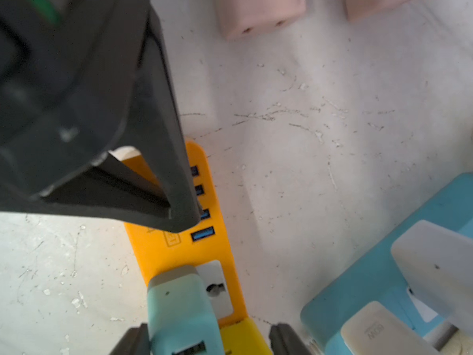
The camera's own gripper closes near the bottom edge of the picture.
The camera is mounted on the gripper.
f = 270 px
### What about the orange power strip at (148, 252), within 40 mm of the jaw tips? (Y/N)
N.

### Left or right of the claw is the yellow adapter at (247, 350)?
Confirmed: right.

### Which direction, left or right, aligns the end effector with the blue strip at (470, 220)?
That's right.

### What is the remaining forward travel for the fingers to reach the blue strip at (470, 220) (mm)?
About 78 mm, forward only.

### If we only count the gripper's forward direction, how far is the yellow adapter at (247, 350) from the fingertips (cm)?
2.1 cm.

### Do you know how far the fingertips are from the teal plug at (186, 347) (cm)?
roughly 1.0 cm

